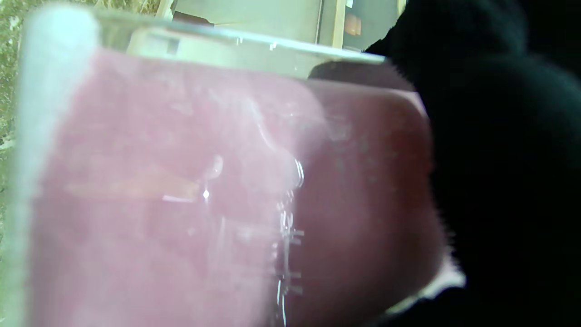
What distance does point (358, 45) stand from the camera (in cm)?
70.0

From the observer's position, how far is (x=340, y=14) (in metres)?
0.708

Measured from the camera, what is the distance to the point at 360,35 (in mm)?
712

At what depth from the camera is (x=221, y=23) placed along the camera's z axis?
0.677 m

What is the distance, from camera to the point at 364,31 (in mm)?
718

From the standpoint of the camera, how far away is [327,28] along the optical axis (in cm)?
70.2

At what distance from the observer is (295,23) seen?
2.289 feet
